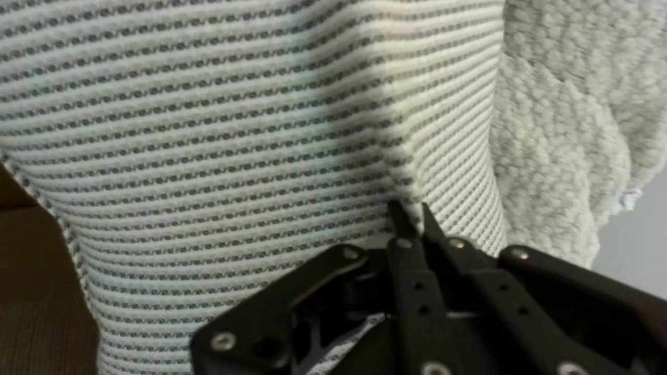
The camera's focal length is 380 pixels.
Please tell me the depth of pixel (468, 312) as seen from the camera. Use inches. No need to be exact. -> 4 inches.
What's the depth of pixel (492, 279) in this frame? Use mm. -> 100 millimetres.
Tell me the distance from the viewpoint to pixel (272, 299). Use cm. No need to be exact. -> 10 centimetres.
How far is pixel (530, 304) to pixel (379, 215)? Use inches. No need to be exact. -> 3 inches.
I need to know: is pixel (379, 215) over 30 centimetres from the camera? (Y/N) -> N.
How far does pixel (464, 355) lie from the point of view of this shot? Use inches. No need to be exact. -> 3 inches.
